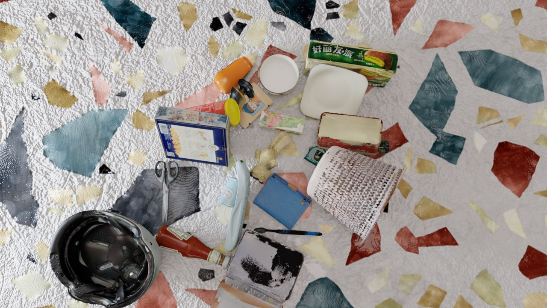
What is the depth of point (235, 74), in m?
1.083
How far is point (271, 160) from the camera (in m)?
1.049
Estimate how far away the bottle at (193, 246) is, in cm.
105.8
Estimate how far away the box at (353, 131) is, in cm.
106.0
